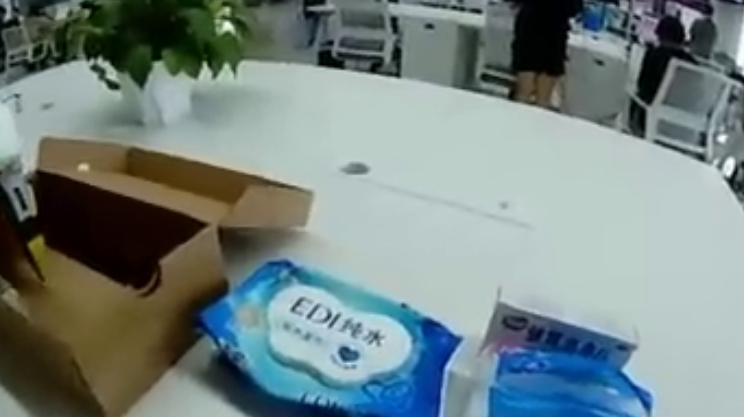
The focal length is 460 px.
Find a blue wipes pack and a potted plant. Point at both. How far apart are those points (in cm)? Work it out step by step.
Blue wipes pack: at (317, 339), depth ~ 32.3 cm
Potted plant: at (156, 33), depth ~ 68.2 cm
Difference across the image ~ 55.0 cm
Depth difference = 68.2 - 32.3 = 35.9 cm
Total distance = sqrt(difference across the image**2 + depth difference**2) = sqrt(55.0**2 + 35.9**2) = 65.7 cm
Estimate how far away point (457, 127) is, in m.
0.81
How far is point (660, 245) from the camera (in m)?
0.51
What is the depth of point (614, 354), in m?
0.29
